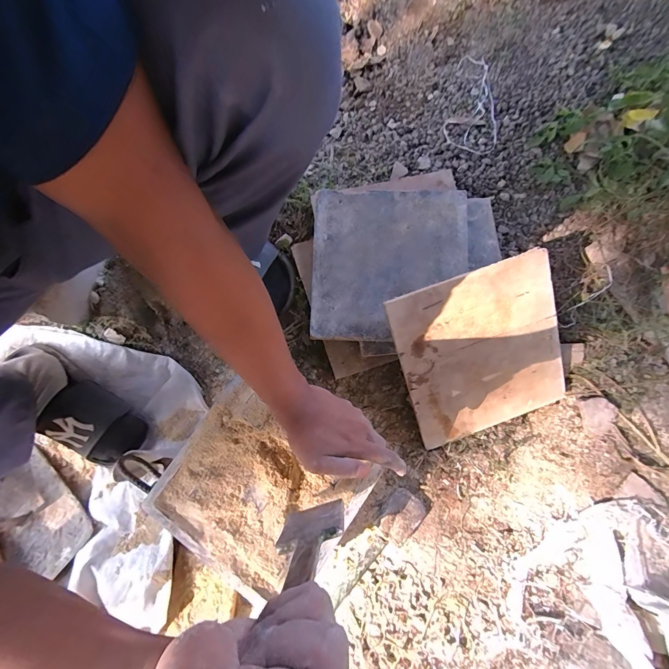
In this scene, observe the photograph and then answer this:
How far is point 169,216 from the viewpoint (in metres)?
0.193

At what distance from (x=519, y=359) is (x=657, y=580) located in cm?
37.8

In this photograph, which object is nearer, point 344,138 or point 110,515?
point 110,515

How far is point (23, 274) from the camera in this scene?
0.371m

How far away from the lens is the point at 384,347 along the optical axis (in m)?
0.509

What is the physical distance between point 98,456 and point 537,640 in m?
0.725

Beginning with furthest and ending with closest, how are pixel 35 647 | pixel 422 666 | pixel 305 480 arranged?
pixel 422 666 > pixel 305 480 > pixel 35 647

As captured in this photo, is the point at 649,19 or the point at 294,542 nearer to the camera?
the point at 294,542

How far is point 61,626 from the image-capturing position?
0.191 m

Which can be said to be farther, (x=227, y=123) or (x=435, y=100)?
(x=435, y=100)

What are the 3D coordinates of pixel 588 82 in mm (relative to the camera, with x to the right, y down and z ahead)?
(453, -449, 575)

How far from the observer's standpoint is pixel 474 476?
20.50 inches

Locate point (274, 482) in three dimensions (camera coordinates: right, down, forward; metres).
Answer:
(-0.075, 0.184, 0.400)

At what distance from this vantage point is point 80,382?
1.778 ft

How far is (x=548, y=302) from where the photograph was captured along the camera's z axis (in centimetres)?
47.0

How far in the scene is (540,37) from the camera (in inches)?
23.45

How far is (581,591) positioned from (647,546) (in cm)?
12.0

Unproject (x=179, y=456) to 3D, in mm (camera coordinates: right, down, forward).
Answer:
(-200, 158, 416)

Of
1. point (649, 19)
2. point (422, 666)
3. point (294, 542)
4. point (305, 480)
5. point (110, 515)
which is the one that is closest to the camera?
point (294, 542)

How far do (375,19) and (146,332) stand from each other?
77.5cm

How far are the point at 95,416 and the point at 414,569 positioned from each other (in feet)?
1.807

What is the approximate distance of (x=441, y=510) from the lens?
51.3cm

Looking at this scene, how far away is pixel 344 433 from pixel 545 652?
46.9 cm
